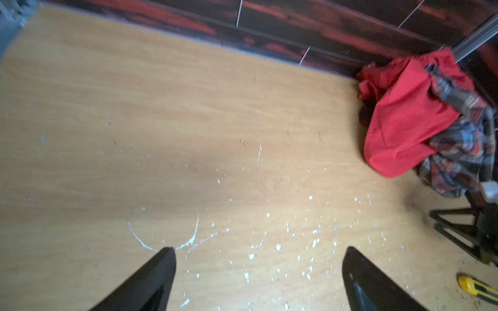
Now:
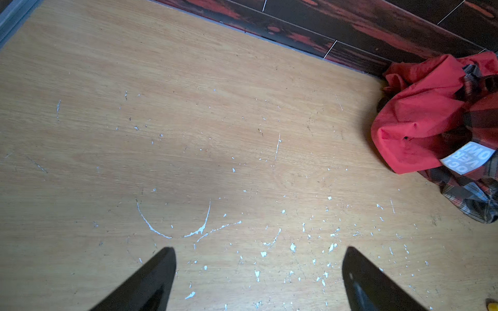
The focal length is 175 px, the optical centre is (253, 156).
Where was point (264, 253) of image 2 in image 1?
[252, 256]
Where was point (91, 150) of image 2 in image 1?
[79, 177]
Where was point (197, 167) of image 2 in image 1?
[183, 183]
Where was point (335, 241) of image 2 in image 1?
[318, 236]
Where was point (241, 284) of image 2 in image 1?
[232, 286]
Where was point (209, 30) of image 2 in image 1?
[186, 48]
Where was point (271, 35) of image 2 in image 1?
[247, 47]
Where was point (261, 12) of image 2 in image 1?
[235, 27]
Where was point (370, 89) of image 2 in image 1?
[344, 89]
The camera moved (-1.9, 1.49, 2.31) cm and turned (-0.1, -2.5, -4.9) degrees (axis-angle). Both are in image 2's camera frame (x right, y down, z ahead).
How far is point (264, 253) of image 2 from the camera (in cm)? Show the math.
In image 1: (252, 256)
Lens distortion: small, but non-square pixels can throw off triangulation
Depth by eye ~ 25.9 cm
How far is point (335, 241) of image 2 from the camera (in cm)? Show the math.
In image 1: (318, 236)
Lens distortion: small, but non-square pixels can throw off triangulation
Depth by eye ~ 30.3 cm
